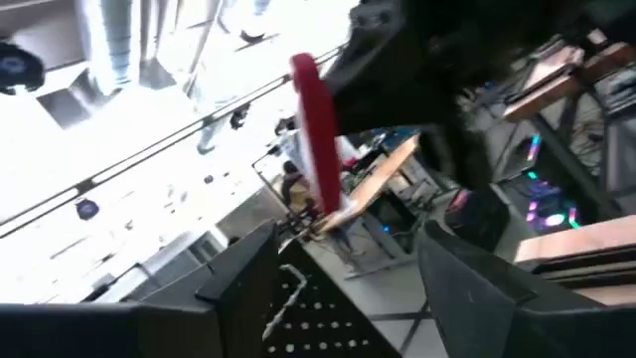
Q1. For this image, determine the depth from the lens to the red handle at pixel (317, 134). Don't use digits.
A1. fifteen centimetres

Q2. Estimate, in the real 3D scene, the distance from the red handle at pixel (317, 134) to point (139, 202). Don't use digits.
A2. four hundred fifty-eight centimetres

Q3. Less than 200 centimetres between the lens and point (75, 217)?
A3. nope

